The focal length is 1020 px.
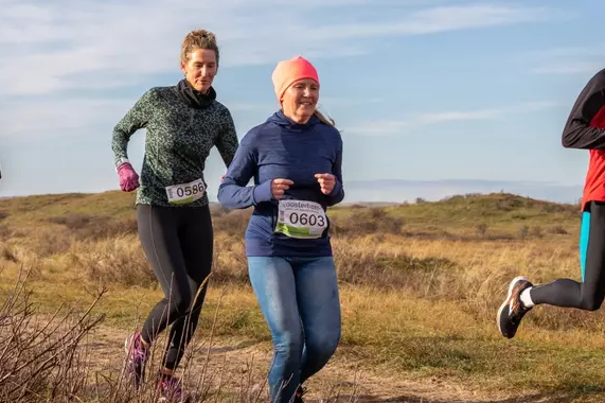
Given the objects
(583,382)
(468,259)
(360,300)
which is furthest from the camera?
(468,259)

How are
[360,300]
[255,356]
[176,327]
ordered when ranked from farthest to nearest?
[360,300] → [255,356] → [176,327]

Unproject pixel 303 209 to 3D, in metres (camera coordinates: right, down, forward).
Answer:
(0.01, 0.04, 5.16)

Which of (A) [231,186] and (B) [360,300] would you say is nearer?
(A) [231,186]

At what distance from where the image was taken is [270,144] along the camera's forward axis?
5.31 metres

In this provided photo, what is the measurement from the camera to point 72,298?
13.7 metres

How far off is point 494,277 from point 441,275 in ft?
4.59

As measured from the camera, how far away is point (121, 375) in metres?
4.71

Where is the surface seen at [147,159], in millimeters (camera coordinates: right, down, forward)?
(-988, -267, 6503)

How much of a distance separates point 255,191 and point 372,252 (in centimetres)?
1437

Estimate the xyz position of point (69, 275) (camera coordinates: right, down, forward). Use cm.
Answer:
(-408, 129, 1784)

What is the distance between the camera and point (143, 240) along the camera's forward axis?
6.42 meters

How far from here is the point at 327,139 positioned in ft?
17.8

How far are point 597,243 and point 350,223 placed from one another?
128 ft

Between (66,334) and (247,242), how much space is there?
3.84 ft

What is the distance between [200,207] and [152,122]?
624mm

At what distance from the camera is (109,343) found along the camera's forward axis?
973 centimetres

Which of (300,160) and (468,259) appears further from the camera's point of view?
(468,259)

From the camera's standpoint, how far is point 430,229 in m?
50.8

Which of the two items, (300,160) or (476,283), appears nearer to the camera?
(300,160)

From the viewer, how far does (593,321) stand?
11.5m

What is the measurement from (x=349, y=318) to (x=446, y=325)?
42.0 inches

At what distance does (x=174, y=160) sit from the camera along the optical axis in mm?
6385
